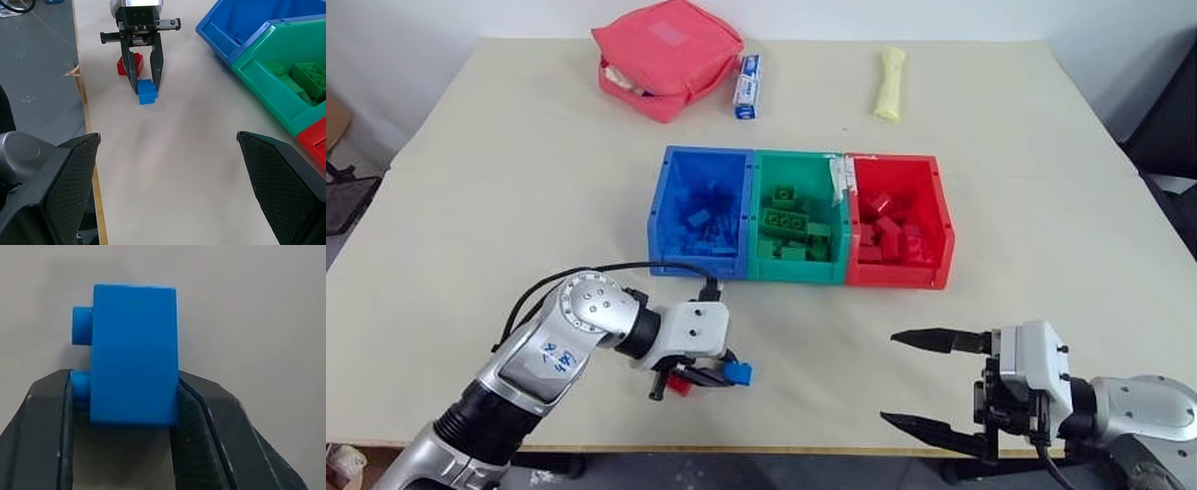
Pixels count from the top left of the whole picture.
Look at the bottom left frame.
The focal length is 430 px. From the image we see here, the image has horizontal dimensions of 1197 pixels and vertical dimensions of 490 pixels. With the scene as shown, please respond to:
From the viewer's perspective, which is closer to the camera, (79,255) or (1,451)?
(1,451)

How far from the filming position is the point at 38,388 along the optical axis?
77mm

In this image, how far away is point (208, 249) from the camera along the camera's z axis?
12.7cm

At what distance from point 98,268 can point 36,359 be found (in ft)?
0.105

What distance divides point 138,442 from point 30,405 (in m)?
0.041

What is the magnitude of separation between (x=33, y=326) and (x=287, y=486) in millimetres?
76

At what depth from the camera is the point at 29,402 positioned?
0.072m

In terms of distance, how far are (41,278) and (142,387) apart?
5.1cm

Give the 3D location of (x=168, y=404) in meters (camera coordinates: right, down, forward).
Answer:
(0.001, 0.007, 0.087)

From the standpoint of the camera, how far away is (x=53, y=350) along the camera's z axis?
4.39 inches

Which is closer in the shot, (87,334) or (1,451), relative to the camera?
(1,451)

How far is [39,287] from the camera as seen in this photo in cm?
11.6

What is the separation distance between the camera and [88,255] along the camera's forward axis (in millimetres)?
121

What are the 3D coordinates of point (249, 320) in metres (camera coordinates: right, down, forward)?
(0.023, -0.013, 0.121)

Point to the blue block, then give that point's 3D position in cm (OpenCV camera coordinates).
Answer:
(133, 353), at (-0.6, -0.3, 8.9)

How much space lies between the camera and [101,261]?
121mm

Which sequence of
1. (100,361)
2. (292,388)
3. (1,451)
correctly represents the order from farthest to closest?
1. (292,388)
2. (100,361)
3. (1,451)

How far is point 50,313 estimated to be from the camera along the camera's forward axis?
0.375 feet
